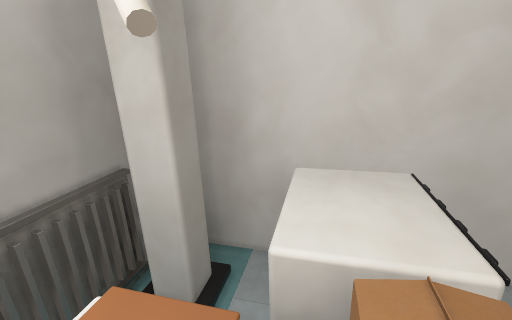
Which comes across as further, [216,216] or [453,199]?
[216,216]

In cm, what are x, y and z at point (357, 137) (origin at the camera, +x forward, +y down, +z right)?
(146.3, -13.1, 59.1)

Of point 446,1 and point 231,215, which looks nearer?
point 446,1

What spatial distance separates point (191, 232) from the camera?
51.52 inches

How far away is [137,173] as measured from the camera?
1.192 meters

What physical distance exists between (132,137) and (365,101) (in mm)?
1215

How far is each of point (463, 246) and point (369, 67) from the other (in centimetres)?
100.6

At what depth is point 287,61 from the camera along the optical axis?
4.706 ft

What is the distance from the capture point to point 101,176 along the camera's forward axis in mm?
1324

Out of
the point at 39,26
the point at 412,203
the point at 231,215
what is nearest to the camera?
the point at 412,203

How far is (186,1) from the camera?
1.475 metres

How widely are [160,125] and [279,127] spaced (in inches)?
29.07

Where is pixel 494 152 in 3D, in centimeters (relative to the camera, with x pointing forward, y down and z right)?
(131.3, -3.9, 124.6)

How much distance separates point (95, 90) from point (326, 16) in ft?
4.092

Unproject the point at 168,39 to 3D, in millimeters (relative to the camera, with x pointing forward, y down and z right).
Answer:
(1043, -500, -363)

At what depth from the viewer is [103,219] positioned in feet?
4.308

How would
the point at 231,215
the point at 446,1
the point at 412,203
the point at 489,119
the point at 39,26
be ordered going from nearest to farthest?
the point at 412,203 → the point at 39,26 → the point at 446,1 → the point at 489,119 → the point at 231,215

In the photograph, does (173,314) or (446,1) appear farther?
(446,1)

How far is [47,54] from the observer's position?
1.040 metres

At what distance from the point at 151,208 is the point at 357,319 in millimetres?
1084

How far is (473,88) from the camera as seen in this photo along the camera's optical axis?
4.110 ft

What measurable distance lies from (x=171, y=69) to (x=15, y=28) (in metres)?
0.557

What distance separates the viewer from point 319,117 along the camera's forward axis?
1.483 m
